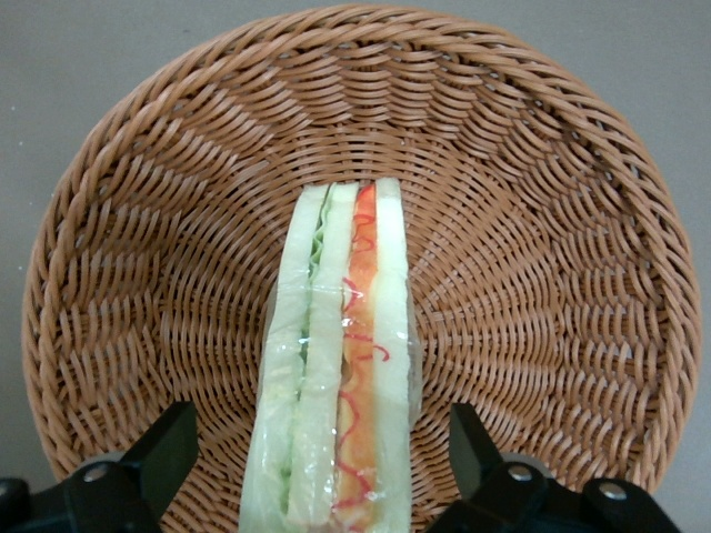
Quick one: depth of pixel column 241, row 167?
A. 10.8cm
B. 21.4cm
B

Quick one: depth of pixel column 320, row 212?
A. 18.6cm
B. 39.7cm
A

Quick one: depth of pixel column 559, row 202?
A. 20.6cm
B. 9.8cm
A

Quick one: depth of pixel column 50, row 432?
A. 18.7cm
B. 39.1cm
A

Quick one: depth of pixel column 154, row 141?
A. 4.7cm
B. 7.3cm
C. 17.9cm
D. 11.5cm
C

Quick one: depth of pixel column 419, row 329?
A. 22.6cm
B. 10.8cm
A

